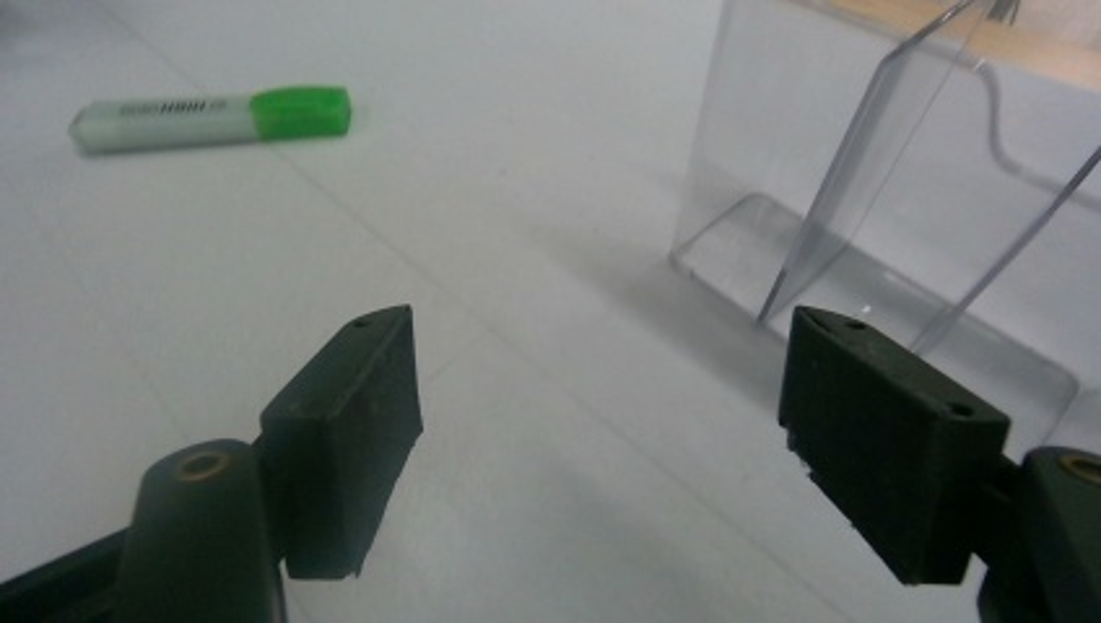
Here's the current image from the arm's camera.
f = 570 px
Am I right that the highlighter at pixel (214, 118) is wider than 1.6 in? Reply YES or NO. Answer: NO
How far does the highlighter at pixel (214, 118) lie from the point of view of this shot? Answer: approximately 25.3 cm
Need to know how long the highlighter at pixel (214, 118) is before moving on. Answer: approximately 12.4 cm
